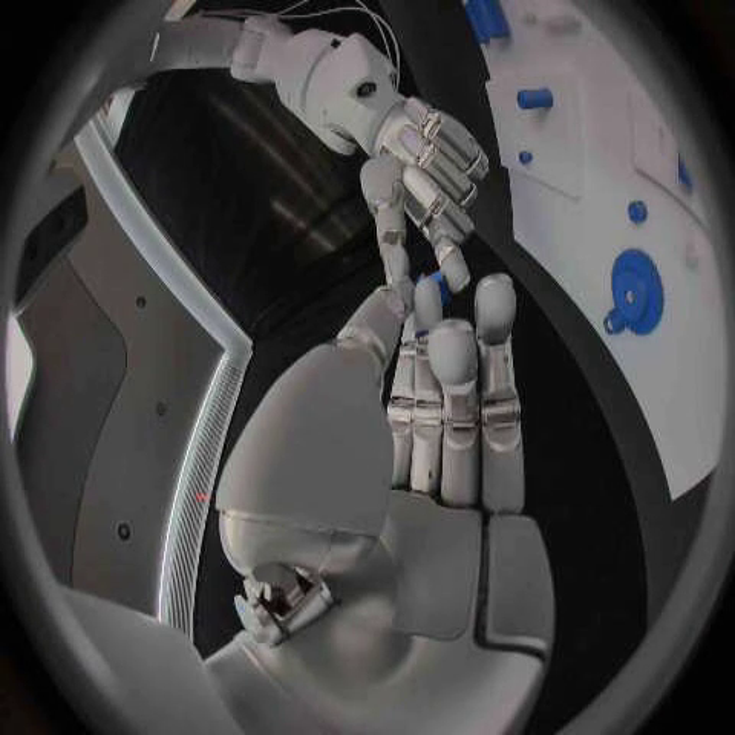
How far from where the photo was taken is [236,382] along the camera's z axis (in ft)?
5.16

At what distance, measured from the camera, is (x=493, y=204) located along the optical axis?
32.1 centimetres

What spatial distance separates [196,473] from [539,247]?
167.9 cm

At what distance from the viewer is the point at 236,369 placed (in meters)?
1.61

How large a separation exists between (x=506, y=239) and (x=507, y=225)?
33 millimetres

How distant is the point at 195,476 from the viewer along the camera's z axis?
95.0cm

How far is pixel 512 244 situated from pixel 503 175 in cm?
11.0

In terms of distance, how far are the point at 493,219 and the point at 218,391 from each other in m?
1.79

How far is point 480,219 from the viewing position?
1.366 feet

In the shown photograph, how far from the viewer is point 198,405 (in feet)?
3.90

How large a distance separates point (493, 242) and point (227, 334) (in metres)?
1.85

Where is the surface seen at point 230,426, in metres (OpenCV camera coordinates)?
(-1.097, 0.377, 1.392)

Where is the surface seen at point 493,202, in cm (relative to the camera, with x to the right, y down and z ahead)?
(24.3, -25.8, 31.9)

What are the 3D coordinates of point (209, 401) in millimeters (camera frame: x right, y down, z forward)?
(-1187, 209, 1254)

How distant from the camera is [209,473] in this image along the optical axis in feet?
3.46

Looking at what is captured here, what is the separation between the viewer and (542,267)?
24.2cm

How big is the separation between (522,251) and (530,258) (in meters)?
0.02

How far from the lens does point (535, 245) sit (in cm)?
23.8
